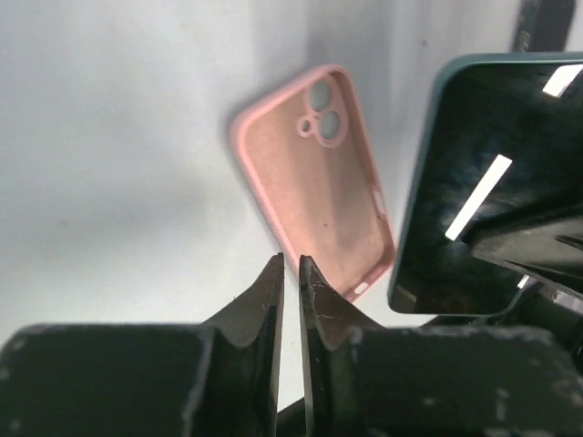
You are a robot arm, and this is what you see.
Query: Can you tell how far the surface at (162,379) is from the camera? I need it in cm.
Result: About 3.2 cm.
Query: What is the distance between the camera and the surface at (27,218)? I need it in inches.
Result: The camera is 5.3 in from the surface at (27,218).
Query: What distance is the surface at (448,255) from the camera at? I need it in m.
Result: It's about 0.181 m away.
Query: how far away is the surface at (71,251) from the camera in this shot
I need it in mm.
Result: Estimated at 147 mm.
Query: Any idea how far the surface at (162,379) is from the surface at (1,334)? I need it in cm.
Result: They're about 15.5 cm apart.
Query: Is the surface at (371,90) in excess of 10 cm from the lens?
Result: yes
